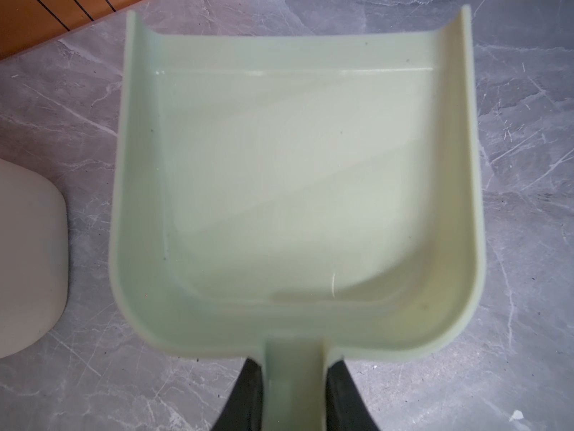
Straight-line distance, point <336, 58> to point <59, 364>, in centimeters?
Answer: It comes to 36.9 cm.
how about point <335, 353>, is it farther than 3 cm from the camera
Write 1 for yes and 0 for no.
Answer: 1
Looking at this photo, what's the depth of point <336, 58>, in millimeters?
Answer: Its depth is about 101 mm.
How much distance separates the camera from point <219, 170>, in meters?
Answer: Estimated at 0.108 m.
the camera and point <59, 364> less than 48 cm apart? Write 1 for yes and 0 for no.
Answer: 1
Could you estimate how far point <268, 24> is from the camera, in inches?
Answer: Somewhere near 12.3 in.
